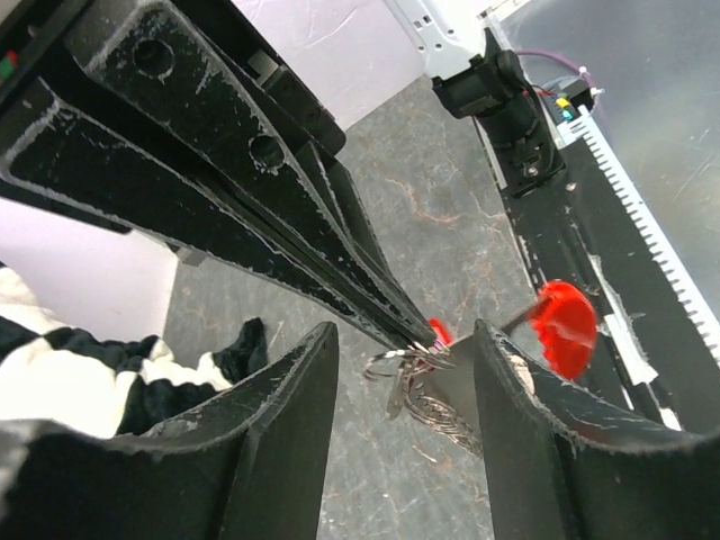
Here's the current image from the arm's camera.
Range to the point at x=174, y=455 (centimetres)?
Looking through the camera, the point at x=174, y=455 is about 5 cm away.
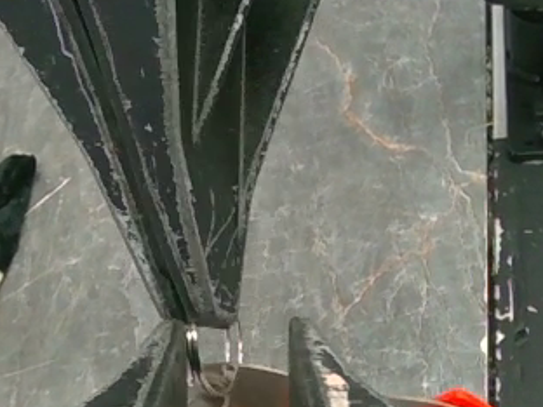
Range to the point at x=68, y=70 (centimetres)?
Looking through the camera, the point at x=68, y=70 is about 13 cm away.
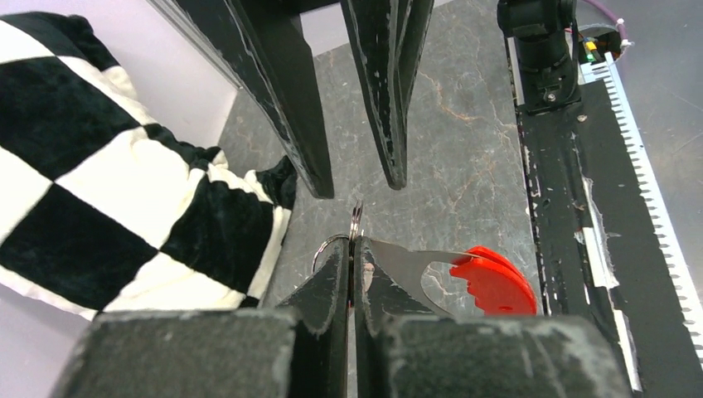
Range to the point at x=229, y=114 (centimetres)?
Looking through the camera, the point at x=229, y=114 is about 97 cm away.
